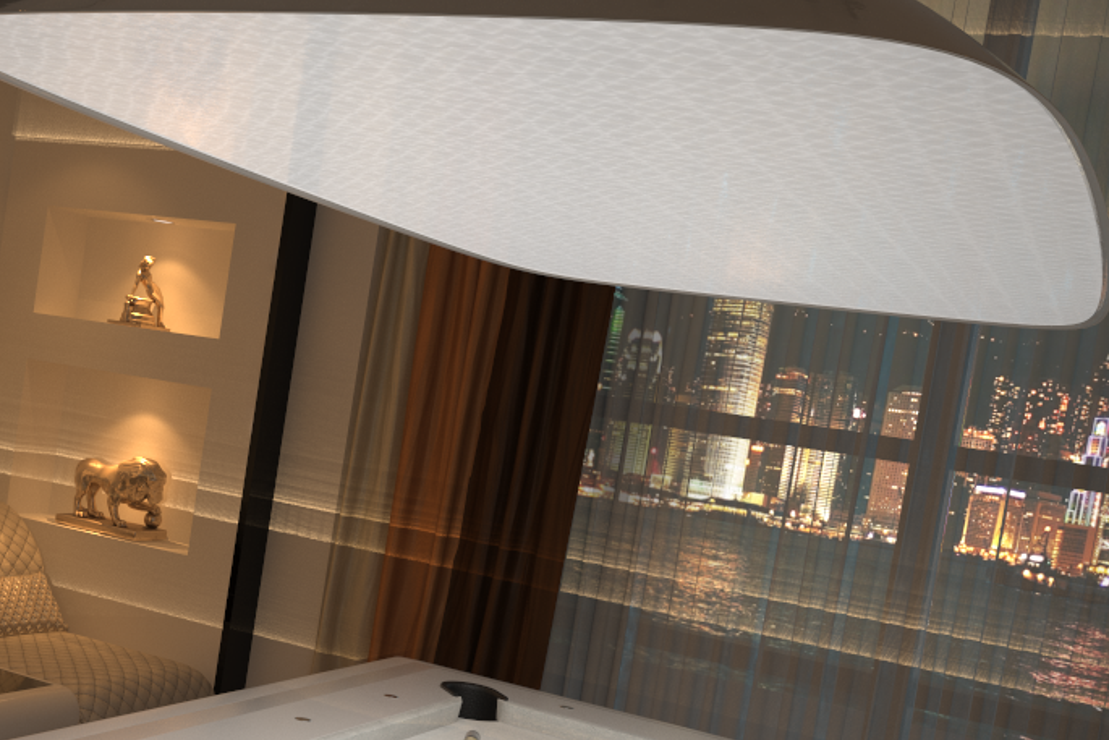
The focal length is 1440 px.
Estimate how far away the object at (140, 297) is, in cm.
471.6
